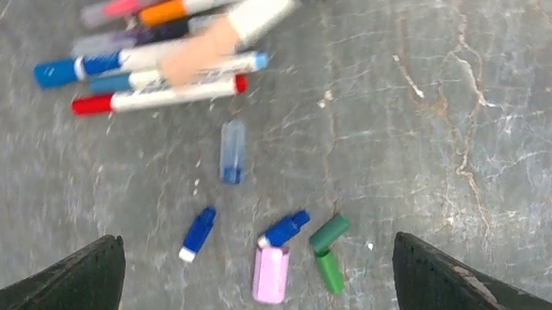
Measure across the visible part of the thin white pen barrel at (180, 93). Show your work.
True size ≈ 8.7 cm
Edge pixels: (110, 104), (236, 85)
Size in the image = √((236 − 110)² + (104 − 85)²) = 127 px
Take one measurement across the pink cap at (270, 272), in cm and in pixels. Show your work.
True size ≈ 4.1 cm
Edge pixels: (267, 302), (273, 247)
Size in the image = √((273 − 267)² + (302 − 247)²) = 55 px
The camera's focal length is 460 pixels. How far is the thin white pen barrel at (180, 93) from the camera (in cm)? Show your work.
Depth = focal length × true size ÷ size in the image = 460 × 8.7 ÷ 127 = 31.5 cm
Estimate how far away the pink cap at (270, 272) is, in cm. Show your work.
Depth = focal length × true size ÷ size in the image = 460 × 4.1 ÷ 55 = 34.3 cm
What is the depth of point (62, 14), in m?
0.31
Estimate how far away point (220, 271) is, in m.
0.34
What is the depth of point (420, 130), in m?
0.31
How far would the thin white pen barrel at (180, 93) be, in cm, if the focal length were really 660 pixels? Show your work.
Depth = focal length × true size ÷ size in the image = 660 × 8.7 ÷ 127 = 45.2 cm
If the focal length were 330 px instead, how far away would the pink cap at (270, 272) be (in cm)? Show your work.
Depth = focal length × true size ÷ size in the image = 330 × 4.1 ÷ 55 = 24.6 cm
